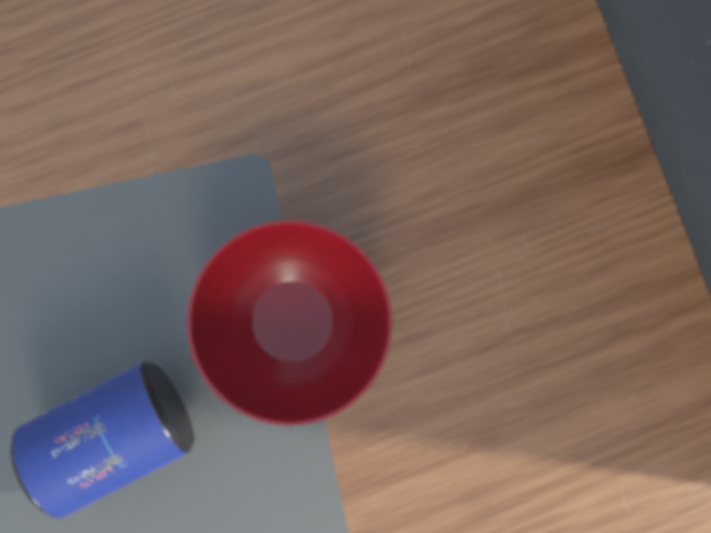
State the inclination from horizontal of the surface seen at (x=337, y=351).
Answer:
about 35°
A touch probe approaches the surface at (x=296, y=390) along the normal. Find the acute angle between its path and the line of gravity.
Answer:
about 45°
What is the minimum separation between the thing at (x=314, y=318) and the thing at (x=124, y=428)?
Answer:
about 3.2 cm
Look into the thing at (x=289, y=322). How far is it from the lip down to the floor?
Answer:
about 6.0 cm
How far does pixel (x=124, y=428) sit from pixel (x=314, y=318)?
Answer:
about 16.5 cm
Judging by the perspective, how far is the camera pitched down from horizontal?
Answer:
about 85°
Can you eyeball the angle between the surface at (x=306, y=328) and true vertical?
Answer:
about 90°
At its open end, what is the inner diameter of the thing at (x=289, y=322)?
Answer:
about 13.8 cm
